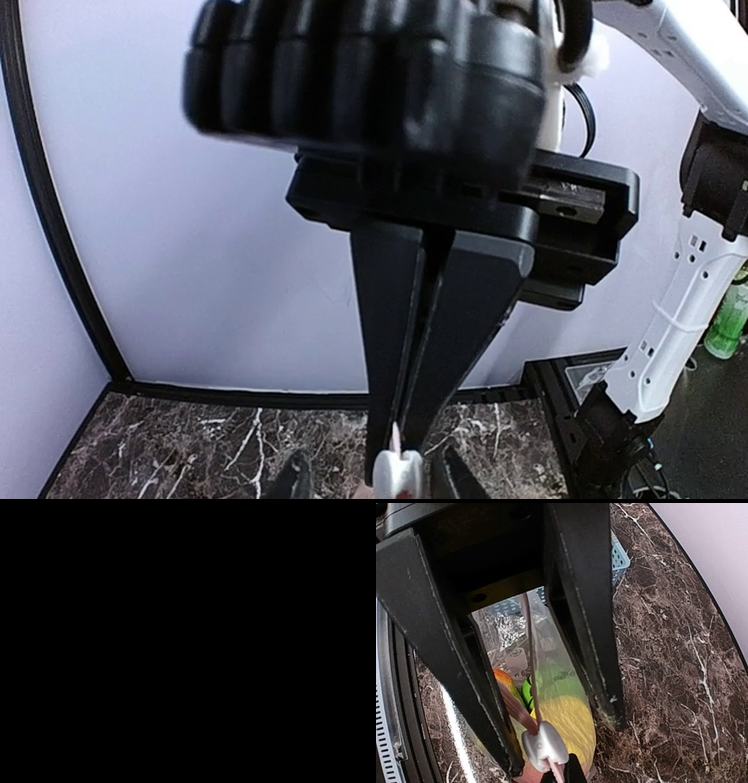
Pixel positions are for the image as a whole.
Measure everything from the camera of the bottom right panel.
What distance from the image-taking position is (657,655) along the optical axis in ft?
1.562

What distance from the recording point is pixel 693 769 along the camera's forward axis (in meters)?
0.399

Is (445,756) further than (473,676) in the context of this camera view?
Yes

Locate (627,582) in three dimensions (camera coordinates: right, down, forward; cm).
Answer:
(14.7, -13.6, 53.0)

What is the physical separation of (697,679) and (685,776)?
0.204m

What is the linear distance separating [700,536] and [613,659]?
25.87 inches

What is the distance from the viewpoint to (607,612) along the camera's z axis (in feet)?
0.214

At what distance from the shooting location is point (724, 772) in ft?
1.304

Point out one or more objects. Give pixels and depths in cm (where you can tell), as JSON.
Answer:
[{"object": "slider", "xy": [544, 747], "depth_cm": 7.6}, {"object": "lemon", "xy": [573, 718]}]

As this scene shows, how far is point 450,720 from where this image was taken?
394mm

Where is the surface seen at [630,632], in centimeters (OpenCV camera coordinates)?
(14.0, -2.2, 48.8)

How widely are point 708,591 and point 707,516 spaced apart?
198mm

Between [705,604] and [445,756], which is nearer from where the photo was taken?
[445,756]

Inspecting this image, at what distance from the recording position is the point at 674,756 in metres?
0.407

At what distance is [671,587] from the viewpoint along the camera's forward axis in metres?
0.541

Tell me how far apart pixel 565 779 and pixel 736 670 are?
1.911ft

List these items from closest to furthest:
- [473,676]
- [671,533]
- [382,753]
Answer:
[473,676], [382,753], [671,533]

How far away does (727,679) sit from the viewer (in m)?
0.472
